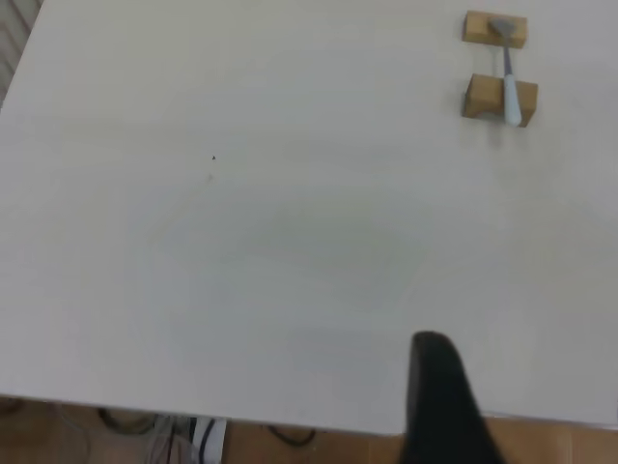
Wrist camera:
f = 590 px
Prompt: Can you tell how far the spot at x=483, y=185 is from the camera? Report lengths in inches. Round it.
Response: 22 inches

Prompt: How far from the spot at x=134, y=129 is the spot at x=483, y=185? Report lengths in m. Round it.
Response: 0.34 meters

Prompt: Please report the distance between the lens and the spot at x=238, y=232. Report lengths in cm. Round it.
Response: 53 centimeters

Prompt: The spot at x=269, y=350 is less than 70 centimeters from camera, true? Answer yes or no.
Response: yes

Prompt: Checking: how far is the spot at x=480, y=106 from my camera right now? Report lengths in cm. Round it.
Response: 57 centimeters

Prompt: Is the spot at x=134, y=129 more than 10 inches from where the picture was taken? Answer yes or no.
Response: yes

